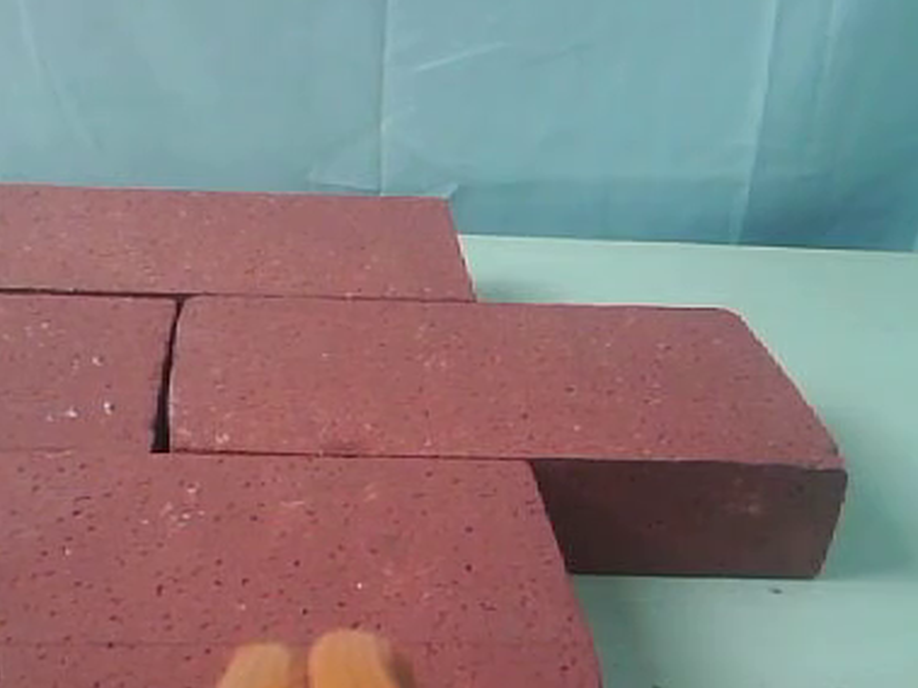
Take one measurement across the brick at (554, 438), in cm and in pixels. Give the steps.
Real span ≈ 23.1 cm
Endpoints: (172, 430), (833, 444)
Span in the image = √((833 - 172)² + (444 - 430)²) = 661 px
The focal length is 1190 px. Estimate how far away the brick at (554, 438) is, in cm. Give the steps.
Distance = focal length · real span / span in the image = 1190 · 23.1 / 661 = 41.6 cm
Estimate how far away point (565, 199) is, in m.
0.718
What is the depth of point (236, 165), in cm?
72.3
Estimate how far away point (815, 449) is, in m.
0.417
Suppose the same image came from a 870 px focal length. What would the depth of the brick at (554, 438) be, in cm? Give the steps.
Distance = focal length · real span / span in the image = 870 · 23.1 / 661 = 30.4 cm
